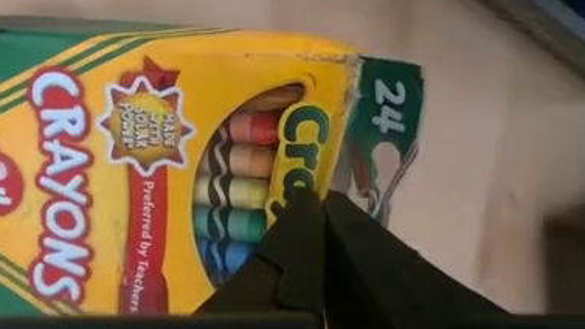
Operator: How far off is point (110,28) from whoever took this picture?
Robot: Approx. 0.108 m
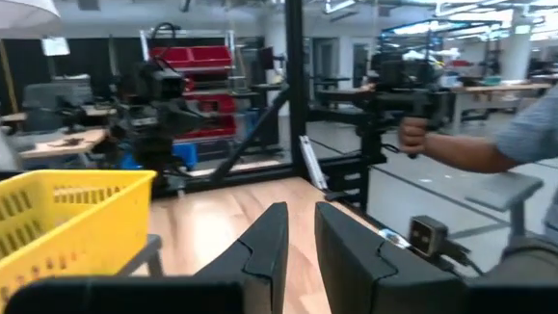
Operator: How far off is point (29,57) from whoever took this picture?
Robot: Approx. 3.598 m
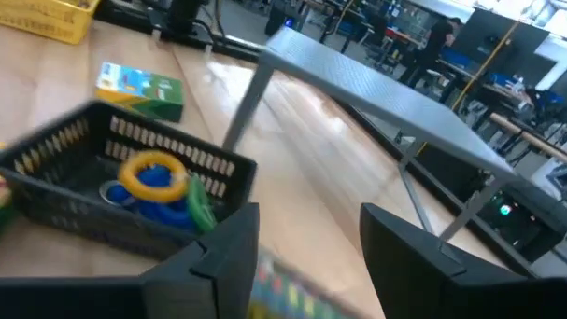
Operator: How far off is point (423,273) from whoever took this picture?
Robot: Approx. 0.067 m
